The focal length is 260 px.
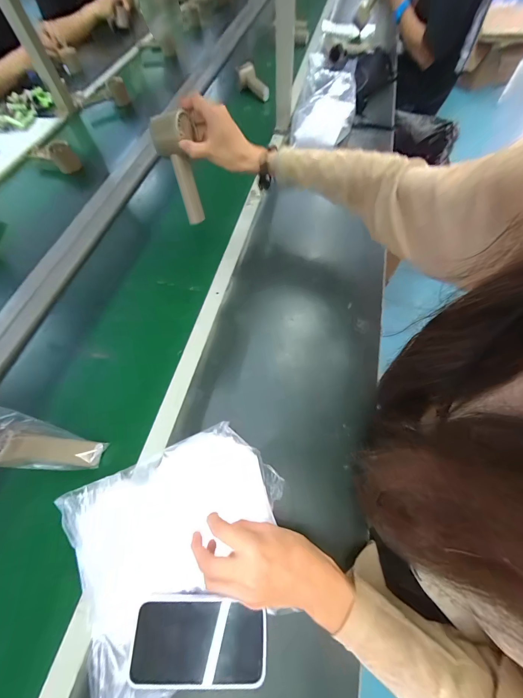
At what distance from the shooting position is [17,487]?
409 millimetres

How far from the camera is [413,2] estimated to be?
0.916 metres

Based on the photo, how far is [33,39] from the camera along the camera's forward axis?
67.5cm

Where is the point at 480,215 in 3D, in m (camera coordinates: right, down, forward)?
(0.221, -0.134, 0.263)

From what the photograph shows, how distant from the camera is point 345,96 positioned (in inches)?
28.47

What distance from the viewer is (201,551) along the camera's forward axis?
26.2cm

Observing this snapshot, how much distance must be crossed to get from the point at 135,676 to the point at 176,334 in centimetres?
49.6

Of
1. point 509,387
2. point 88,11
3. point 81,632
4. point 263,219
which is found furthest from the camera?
point 88,11

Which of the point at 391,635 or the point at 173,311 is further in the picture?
the point at 173,311

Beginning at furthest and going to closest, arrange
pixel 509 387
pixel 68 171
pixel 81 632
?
pixel 68 171 > pixel 81 632 > pixel 509 387

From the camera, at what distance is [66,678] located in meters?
0.273

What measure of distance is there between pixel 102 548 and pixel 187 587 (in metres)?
0.124

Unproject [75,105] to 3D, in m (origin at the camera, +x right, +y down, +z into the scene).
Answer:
(-0.599, -0.780, 0.845)

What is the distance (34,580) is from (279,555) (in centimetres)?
38.4

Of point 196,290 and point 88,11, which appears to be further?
point 88,11

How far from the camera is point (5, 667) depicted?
30.3 cm

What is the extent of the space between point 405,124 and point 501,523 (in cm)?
141.7

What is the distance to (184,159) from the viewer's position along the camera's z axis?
0.414 meters

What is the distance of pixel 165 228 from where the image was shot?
68.7cm

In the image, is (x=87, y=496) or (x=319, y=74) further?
(x=319, y=74)

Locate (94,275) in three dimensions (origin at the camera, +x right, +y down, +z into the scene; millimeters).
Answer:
(-369, -159, 570)

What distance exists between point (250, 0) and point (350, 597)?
82.57 inches

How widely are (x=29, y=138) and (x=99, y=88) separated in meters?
0.264
